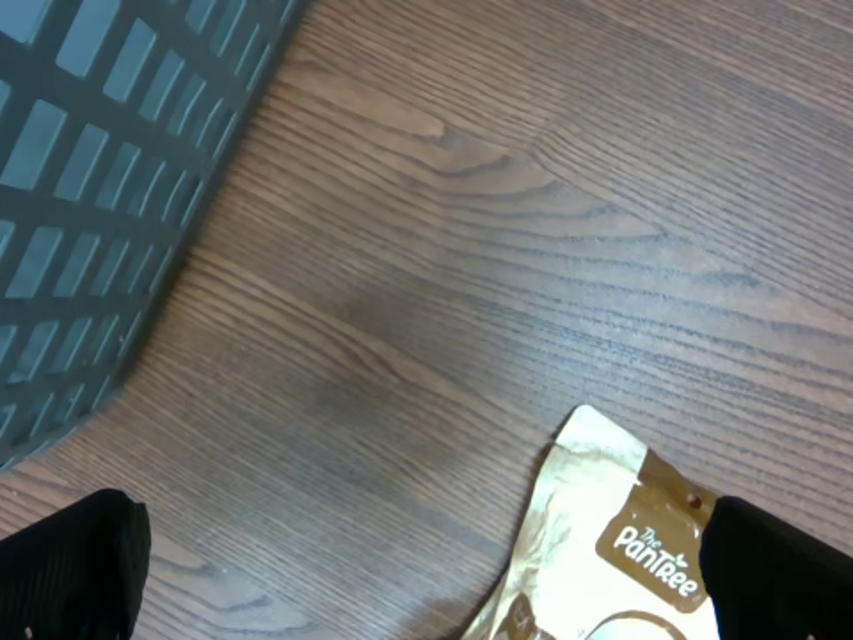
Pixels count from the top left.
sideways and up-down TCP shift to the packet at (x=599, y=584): Right: 10 cm / down: 18 cm
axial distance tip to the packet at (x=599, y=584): 14 cm
